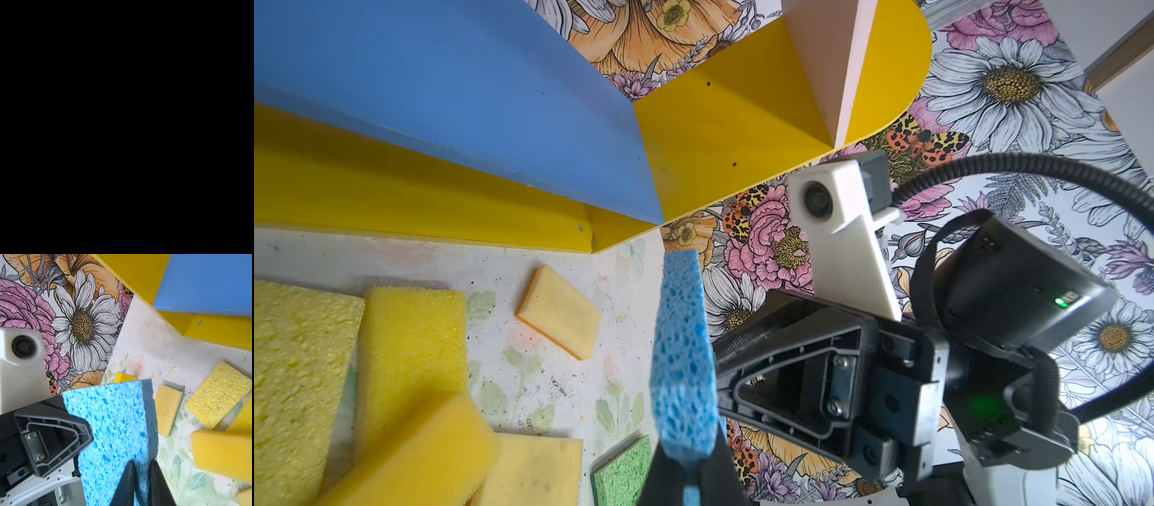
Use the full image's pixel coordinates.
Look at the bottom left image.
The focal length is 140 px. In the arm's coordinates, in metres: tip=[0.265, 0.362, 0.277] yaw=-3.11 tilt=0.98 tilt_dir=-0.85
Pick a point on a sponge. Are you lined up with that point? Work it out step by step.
Sponge: at (114, 428)
Going straight down, the gripper lands at: (224, 439)
Error right in the image ≈ -0.011 m
Error up in the image ≈ 0.024 m
Image right, in the arm's axes = (cos(yaw), sin(yaw)) = (cos(-3.11), sin(-3.11)) = (-1.000, -0.032)
Image up, in the arm's axes = (-sin(yaw), cos(yaw)) = (0.032, -1.000)
Move = error right · image right + error up · image up = -0.011 · (-1.000, -0.032) + 0.024 · (0.032, -1.000) = (0.012, -0.024) m
New position = tip + move = (0.265, 0.362) + (0.012, -0.024) = (0.277, 0.338) m
Length of the move = √(0.012² + (-0.024)²) = 0.027 m
Lined up (within 0.02 m)? 0.027 ≥ 0.02, so no
